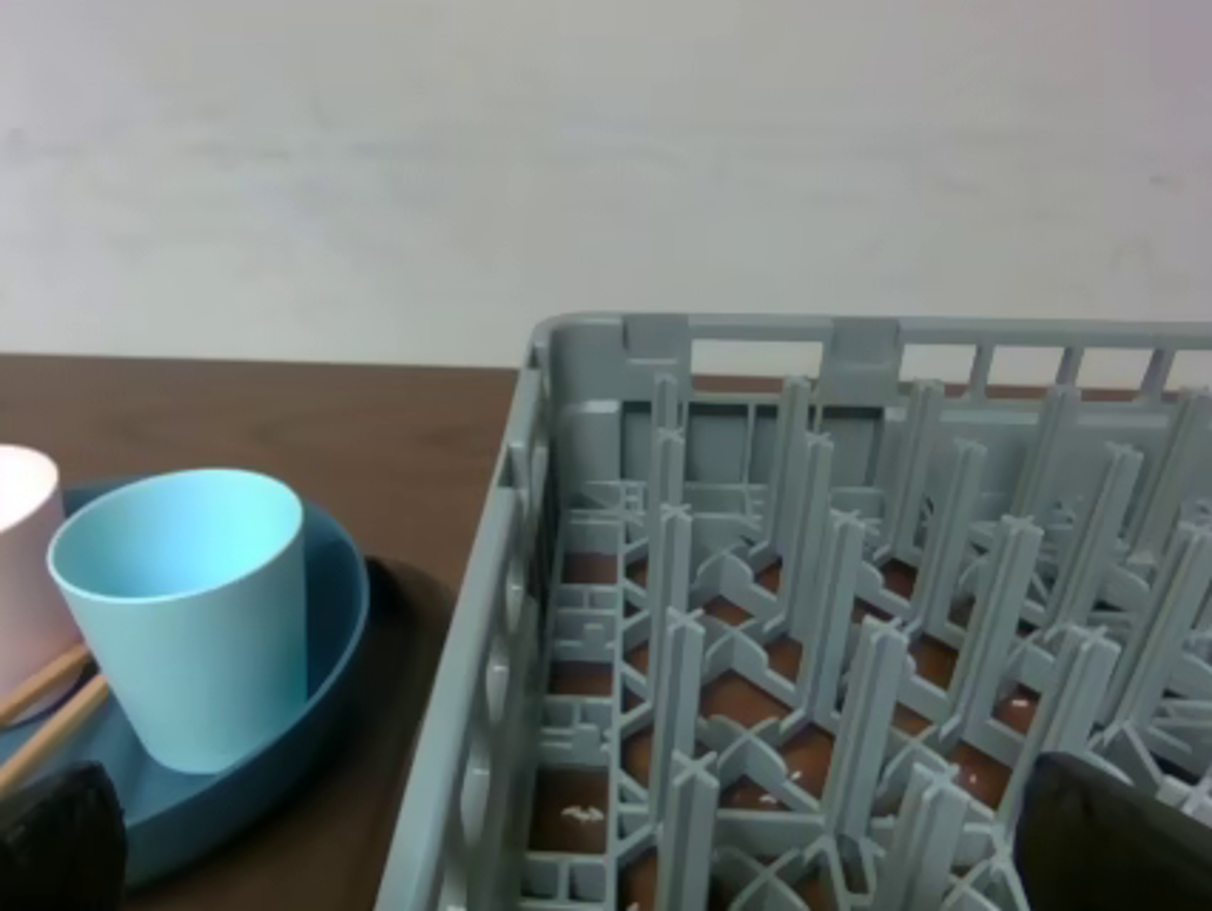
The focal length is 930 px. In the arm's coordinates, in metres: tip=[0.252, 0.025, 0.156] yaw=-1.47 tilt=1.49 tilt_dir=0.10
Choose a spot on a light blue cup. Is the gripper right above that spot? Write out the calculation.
Light blue cup: pixel (174, 559)
Going straight down, the gripper lands: below the image
Offset right in the image: about -0.133 m
Offset up in the image: about 0.199 m
Image right, in the arm's axes = (cos(yaw), sin(yaw)) = (cos(-1.47), sin(-1.47)) = (0.101, -0.995)
Image up, in the arm's axes = (-sin(yaw), cos(yaw)) = (0.995, 0.101)
Move = offset right * image right + offset up * image up = -0.133 * (0.101, -0.995) + 0.199 * (0.995, 0.101) = (0.185, 0.152) m
New position = tip + move = (0.252, 0.025) + (0.185, 0.152) = (0.437, 0.177) m
Distance to move = sqrt(0.185^2 + 0.152^2) = 0.239 m
Lined up (within 0.02 m)? 0.239 >= 0.02, so no
